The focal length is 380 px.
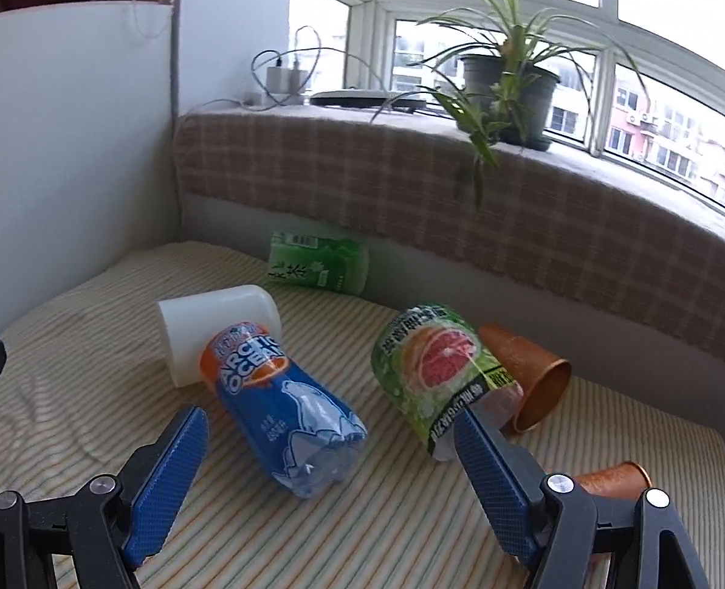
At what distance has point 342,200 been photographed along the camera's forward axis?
438 mm

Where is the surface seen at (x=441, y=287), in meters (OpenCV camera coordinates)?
(0.092, -0.009, 0.431)

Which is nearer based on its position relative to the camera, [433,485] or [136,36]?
[433,485]

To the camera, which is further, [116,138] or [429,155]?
[116,138]

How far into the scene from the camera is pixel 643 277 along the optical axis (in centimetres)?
31.5

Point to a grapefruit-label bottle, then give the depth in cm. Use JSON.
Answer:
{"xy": [429, 368], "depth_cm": 23.9}

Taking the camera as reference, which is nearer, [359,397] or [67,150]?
[359,397]

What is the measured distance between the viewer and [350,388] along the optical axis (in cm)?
30.8

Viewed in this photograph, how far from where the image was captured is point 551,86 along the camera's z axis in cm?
40.9

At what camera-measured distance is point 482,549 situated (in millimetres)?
191

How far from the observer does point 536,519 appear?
6.4cm

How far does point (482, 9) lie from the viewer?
798 mm

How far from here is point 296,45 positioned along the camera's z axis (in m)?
0.72

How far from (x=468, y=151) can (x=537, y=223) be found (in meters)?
0.10

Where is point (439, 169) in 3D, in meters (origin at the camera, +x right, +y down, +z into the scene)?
(0.082, -0.131, 0.374)

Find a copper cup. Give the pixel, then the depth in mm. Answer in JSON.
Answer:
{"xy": [529, 377], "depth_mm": 254}

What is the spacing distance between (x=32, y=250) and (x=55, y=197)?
0.254 ft

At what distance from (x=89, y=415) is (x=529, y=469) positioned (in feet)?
1.01
